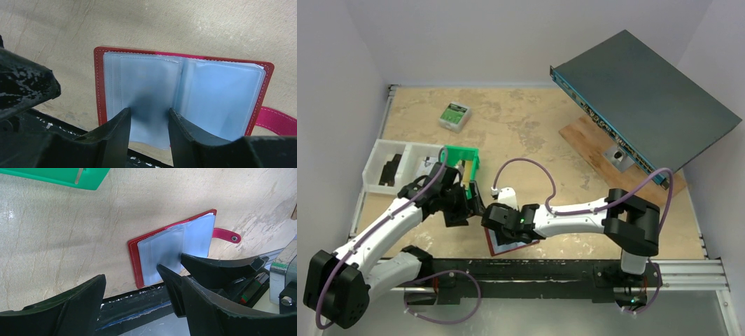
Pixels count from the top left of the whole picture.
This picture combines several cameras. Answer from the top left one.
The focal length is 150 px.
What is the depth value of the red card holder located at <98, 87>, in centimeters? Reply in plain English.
Looking through the camera, the red card holder located at <98, 87> is about 16.0 cm away.
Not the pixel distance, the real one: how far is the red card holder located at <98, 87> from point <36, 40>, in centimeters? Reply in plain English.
A straight line from the red card holder located at <98, 87> to point <36, 40> would be 7.9 cm long.
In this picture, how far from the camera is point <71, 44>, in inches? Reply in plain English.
The camera is separated from point <71, 44> by 5.9 in.
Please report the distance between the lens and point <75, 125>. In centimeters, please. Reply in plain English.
The estimated depth of point <75, 125> from the camera is 18.4 cm.
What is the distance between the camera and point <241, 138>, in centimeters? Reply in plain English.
Looking through the camera, point <241, 138> is about 3.3 cm away.
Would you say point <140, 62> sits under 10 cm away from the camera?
No.
